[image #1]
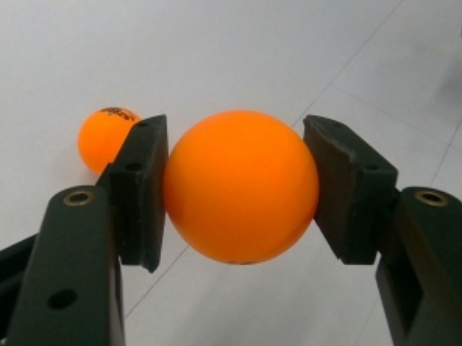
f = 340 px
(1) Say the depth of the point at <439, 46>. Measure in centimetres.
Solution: 30.7 cm
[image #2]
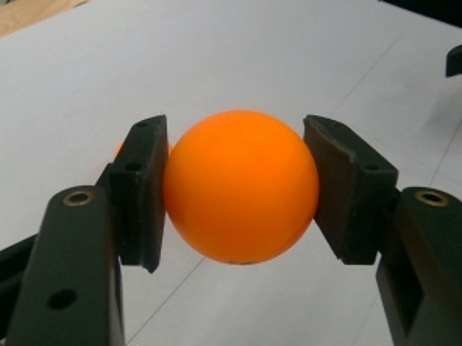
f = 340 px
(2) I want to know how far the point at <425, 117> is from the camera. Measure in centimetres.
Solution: 31.1 cm
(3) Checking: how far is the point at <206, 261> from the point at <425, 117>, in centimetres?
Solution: 24.0 cm
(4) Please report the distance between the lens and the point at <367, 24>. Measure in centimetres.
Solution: 40.7 cm
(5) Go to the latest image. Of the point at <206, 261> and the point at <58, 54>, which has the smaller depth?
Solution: the point at <206, 261>
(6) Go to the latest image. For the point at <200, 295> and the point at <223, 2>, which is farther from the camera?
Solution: the point at <223, 2>
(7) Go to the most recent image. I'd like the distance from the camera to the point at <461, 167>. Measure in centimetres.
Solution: 27.6 cm
